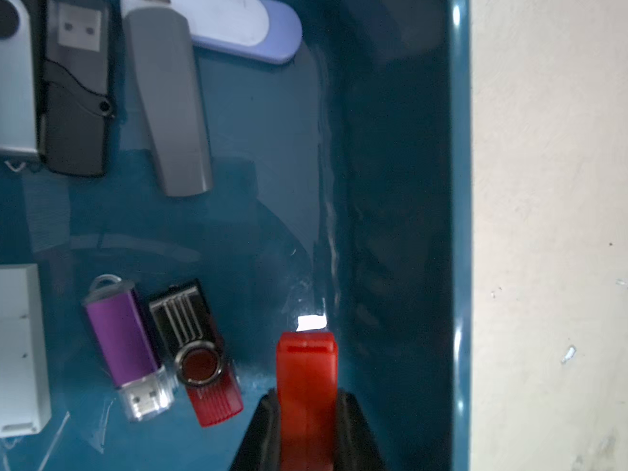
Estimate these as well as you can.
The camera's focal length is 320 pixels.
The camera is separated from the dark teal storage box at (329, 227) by 13.0 centimeters.
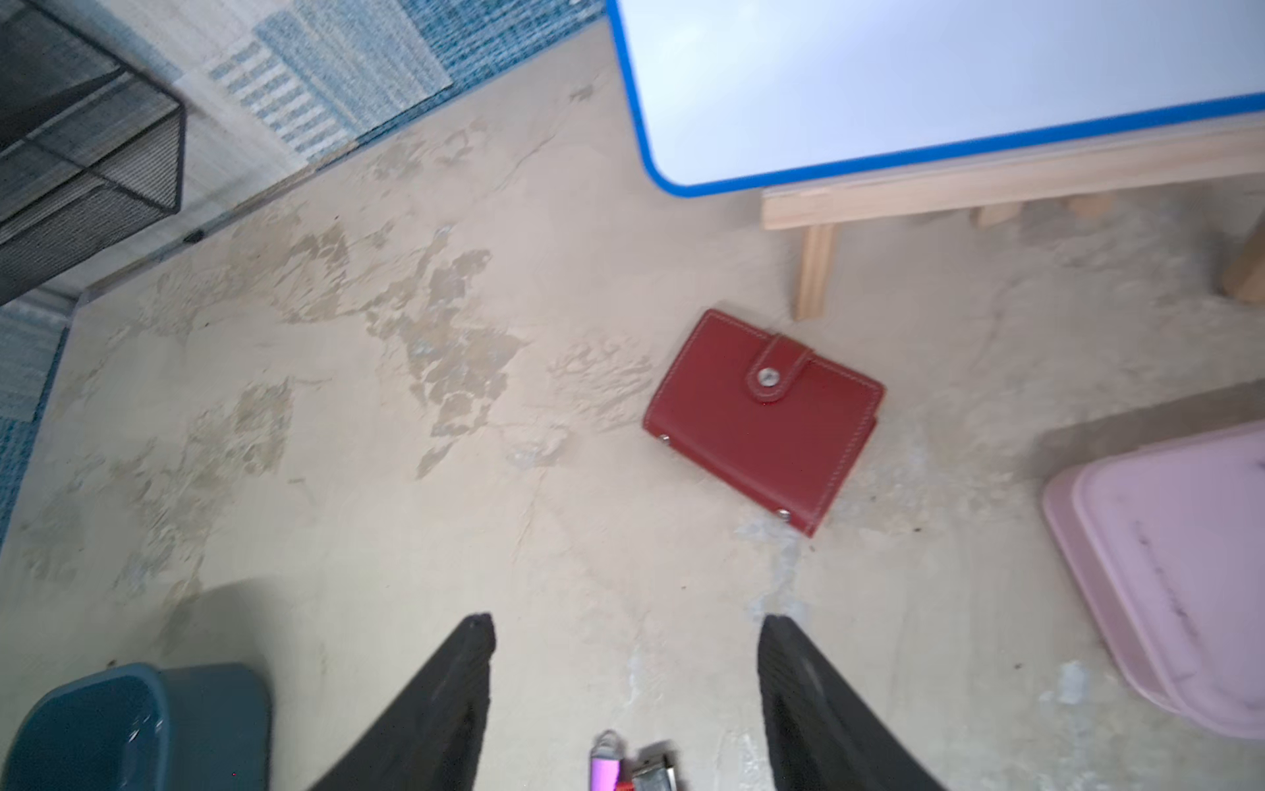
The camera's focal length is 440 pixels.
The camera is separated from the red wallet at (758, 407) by 23.9 centimeters.
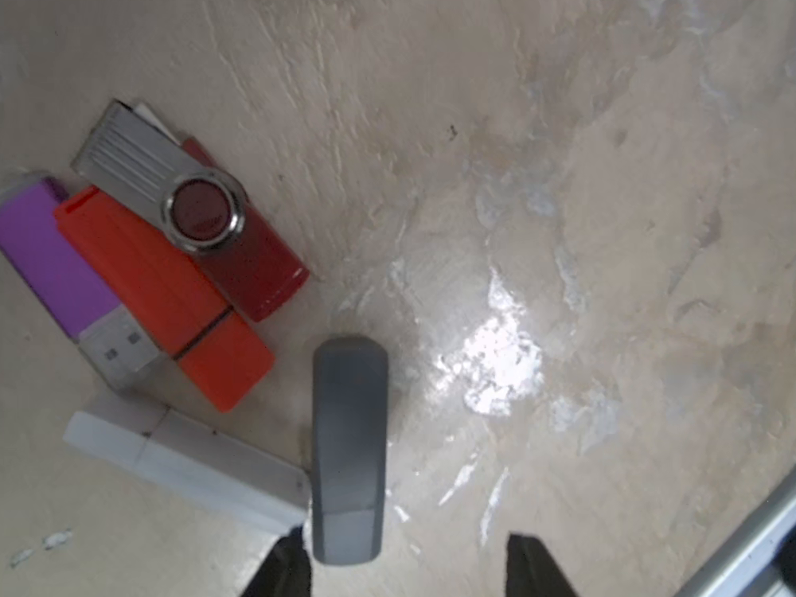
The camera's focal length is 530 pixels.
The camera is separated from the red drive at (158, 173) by 11.7 centimeters.
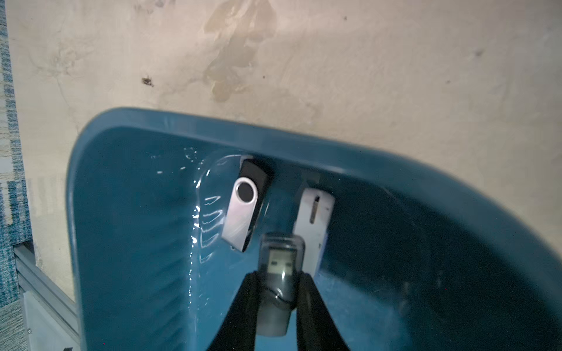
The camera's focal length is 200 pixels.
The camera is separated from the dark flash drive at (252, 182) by 11.0 centimeters.
